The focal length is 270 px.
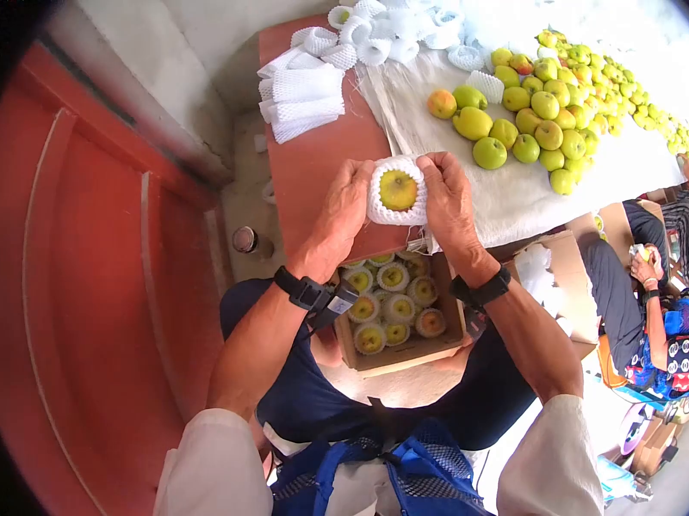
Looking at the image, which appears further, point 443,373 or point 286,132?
point 443,373

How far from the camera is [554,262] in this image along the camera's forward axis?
67.6cm

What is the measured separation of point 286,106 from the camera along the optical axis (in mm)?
406

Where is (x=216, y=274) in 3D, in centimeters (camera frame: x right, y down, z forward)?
(-39.7, 4.7, 75.2)

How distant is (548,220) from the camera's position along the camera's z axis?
0.40m

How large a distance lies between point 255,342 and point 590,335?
0.92 m

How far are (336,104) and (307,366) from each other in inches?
18.34

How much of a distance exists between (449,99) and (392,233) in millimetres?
290

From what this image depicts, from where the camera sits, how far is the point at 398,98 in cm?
46.7

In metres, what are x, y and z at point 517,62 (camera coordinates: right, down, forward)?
(0.382, -0.460, 0.382)

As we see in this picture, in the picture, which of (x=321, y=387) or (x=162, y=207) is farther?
(x=162, y=207)

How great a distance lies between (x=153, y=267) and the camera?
453 mm

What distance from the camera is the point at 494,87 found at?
412mm

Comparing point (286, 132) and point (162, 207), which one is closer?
point (286, 132)

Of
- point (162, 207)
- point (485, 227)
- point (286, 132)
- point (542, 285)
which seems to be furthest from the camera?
point (542, 285)

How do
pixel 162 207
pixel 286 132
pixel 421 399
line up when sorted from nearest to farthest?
pixel 286 132 → pixel 162 207 → pixel 421 399

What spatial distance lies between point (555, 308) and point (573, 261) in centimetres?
21.5

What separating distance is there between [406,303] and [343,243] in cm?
43.4

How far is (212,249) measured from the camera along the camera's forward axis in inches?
30.25

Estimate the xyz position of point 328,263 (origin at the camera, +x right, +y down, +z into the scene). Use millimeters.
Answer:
(-18, 6, 305)

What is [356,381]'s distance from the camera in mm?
772

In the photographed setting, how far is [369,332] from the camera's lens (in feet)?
2.08

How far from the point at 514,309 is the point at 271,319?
0.30 metres
